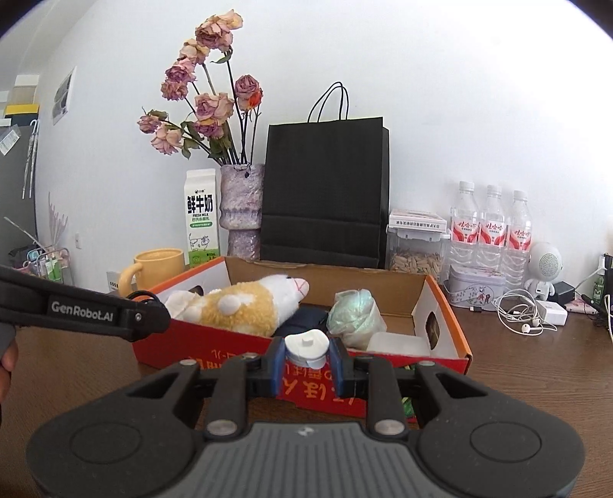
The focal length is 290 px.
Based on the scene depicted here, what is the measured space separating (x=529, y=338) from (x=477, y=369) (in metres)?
0.155

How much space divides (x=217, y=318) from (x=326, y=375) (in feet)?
0.358

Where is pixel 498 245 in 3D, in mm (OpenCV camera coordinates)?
(383, -63, 475)

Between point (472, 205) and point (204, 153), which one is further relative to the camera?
point (204, 153)

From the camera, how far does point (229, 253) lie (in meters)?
0.670

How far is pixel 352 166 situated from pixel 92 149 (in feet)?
4.391

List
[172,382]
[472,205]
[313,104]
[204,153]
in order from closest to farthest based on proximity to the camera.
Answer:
[172,382] < [472,205] < [313,104] < [204,153]

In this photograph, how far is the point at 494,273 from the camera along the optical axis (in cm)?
44.5

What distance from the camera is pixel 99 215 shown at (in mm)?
1083

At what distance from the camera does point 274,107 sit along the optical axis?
632 millimetres

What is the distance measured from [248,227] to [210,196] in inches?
4.44

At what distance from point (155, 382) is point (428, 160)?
0.620 meters

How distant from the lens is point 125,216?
3.238 ft

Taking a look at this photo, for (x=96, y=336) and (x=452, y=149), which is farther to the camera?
(x=452, y=149)

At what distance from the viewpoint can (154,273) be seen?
0.429 meters

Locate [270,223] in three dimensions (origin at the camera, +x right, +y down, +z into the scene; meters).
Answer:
(-0.078, -0.115, 0.602)

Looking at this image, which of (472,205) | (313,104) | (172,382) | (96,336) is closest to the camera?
(172,382)

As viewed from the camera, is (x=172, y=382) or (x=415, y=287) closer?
(x=172, y=382)

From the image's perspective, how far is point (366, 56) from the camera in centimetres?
51.1

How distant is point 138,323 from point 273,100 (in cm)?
69.5

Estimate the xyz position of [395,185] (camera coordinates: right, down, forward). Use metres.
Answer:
(0.193, -0.198, 0.579)

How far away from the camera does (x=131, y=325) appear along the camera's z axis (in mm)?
114

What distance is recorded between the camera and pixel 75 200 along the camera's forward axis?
1.174 metres
